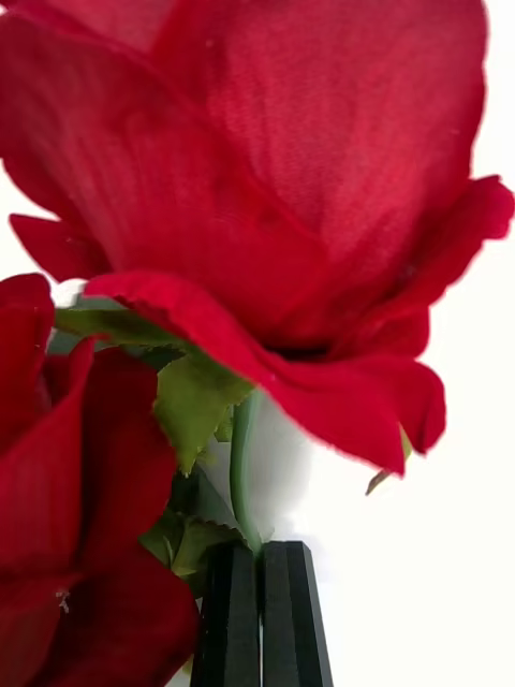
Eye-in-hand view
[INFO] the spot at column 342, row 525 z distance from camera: 0.110 metres
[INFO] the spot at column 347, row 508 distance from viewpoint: 0.109 metres
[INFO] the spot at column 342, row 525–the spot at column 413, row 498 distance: 0.020 metres
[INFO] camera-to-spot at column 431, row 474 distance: 0.109 metres
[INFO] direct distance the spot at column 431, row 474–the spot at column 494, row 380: 0.029 metres
